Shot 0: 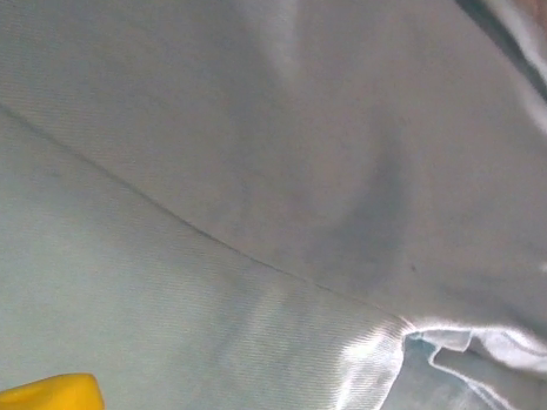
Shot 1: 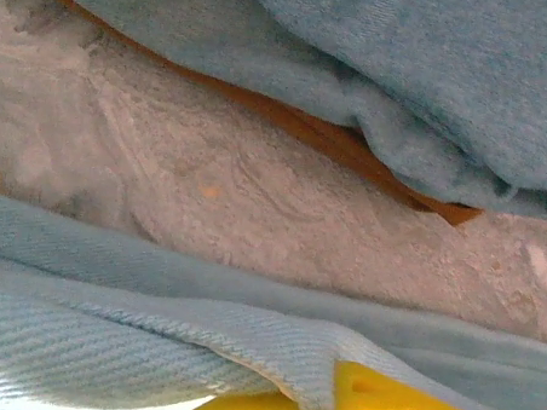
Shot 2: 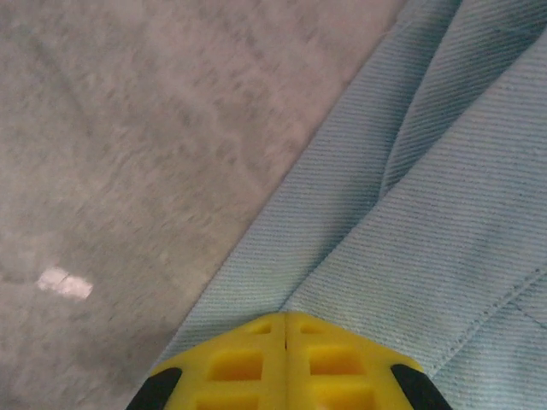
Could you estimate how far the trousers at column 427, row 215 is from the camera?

Approximately 8.1 centimeters

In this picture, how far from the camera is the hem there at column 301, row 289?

Approximately 8.7 centimeters

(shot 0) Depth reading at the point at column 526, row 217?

Approximately 31.8 centimeters

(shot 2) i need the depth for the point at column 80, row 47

Approximately 7.3 centimeters

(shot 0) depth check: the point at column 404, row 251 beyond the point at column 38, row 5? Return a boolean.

True

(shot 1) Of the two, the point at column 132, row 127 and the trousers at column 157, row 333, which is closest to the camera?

The trousers at column 157, row 333

